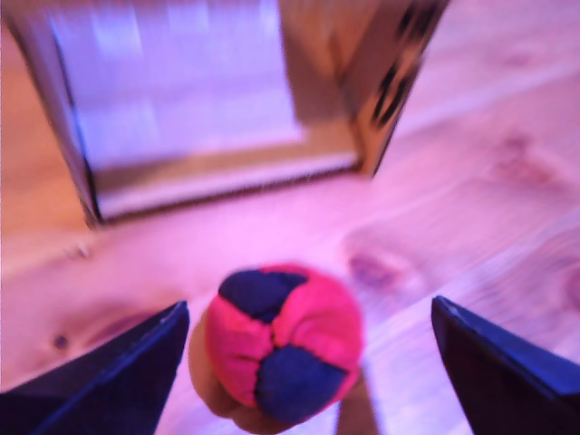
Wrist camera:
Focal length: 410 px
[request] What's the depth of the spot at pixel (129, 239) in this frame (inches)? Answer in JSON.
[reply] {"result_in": 7}
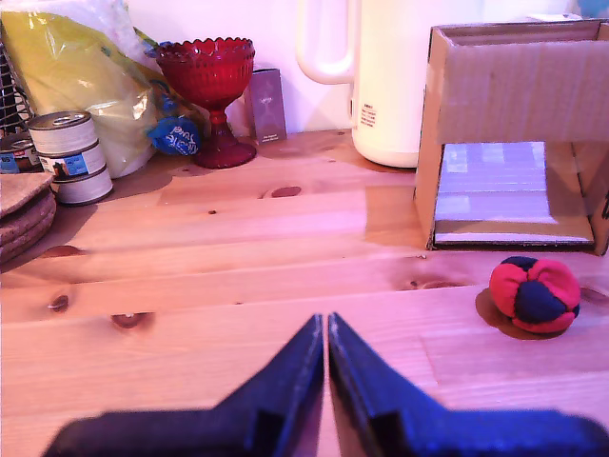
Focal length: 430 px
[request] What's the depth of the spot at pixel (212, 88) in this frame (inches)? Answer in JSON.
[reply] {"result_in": 21}
